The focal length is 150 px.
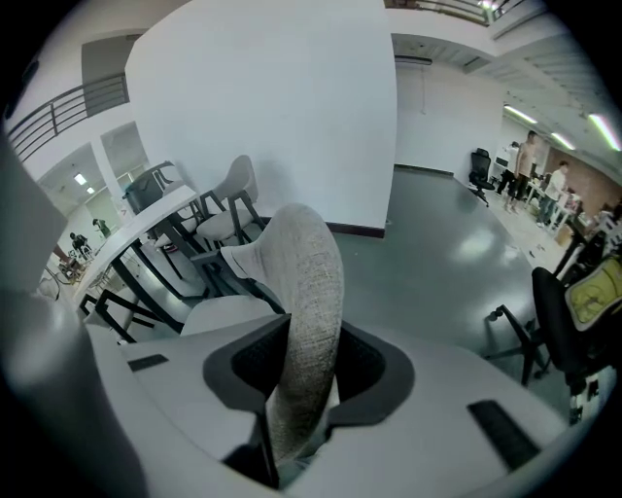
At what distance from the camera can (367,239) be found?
1231 millimetres

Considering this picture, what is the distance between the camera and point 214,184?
58.87 inches

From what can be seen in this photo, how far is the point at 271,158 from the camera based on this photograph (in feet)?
3.592

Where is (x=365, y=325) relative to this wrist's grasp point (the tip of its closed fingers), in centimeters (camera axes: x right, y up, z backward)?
(31.0, -39.0, -62.4)

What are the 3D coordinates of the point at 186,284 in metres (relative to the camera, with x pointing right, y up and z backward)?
(-1.163, -0.360, -1.096)

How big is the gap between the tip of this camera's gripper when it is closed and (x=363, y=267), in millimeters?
999

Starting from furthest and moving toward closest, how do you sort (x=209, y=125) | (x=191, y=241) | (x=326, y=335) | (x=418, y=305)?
(x=209, y=125)
(x=191, y=241)
(x=418, y=305)
(x=326, y=335)

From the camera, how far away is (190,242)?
88.2 cm

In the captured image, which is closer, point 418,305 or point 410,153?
point 418,305

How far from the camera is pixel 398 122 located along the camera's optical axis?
7.291 feet

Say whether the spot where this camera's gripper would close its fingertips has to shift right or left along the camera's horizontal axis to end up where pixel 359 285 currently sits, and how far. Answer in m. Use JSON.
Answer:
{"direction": "right", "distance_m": 0.322}

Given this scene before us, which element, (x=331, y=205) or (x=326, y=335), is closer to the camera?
(x=326, y=335)

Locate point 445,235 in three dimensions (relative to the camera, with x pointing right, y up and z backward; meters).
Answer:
(1.289, 0.095, -1.119)

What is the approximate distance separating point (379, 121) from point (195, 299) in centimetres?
182.1

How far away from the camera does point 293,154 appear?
3.343 ft

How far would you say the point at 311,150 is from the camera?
96.0 centimetres

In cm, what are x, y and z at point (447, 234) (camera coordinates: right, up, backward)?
(132.9, 10.6, -112.8)

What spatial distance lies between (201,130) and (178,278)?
1534 mm

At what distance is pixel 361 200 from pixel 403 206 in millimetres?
876

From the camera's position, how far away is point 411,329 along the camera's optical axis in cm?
65.6

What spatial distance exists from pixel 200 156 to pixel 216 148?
0.324m

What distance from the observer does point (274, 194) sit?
1324 millimetres

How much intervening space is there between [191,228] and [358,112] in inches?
57.52

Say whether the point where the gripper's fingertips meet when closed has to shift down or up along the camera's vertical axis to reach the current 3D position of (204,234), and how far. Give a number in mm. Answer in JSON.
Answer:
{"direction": "up", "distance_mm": 123}

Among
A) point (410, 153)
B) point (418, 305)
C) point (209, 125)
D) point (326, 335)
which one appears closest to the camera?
point (326, 335)

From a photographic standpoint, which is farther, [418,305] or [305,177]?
[305,177]

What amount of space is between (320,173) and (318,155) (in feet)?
0.460
